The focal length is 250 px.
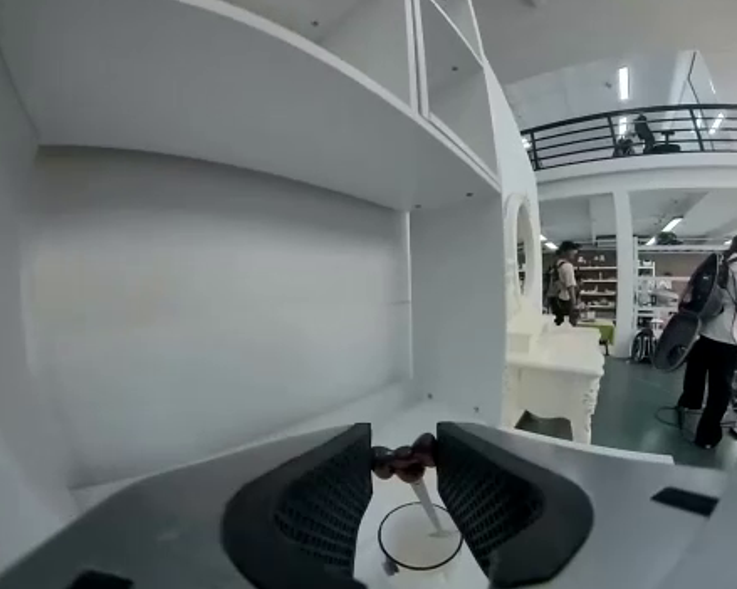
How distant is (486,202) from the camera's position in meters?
0.474

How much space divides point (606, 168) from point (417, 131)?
4.277m

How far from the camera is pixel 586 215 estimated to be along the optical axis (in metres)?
3.614

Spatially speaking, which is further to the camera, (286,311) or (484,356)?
(484,356)

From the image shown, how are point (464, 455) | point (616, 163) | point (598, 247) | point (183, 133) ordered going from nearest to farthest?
point (464, 455), point (183, 133), point (616, 163), point (598, 247)

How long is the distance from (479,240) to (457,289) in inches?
4.56

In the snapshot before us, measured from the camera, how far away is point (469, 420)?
487mm

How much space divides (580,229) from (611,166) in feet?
5.993

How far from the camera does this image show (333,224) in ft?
1.579

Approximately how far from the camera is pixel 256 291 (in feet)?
1.258

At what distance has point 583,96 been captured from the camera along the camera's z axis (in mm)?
2827

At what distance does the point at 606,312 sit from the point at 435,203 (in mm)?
5933

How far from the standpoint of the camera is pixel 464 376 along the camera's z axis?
52.8 centimetres

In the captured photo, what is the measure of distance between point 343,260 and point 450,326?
0.277 metres

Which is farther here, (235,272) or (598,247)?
(598,247)

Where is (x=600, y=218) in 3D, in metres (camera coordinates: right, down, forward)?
(3.942, -1.356, 3.255)

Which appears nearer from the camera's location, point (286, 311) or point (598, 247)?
point (286, 311)

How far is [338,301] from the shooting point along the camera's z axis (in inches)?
19.34

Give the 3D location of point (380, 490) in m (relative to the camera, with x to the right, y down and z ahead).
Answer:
(0.011, 0.290, 0.318)

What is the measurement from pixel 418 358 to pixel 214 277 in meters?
0.482

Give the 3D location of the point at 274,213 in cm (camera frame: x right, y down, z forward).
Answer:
(-15.5, -13.2, 40.0)

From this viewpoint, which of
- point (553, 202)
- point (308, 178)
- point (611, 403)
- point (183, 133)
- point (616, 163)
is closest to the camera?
point (183, 133)

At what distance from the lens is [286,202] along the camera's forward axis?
41.4 cm
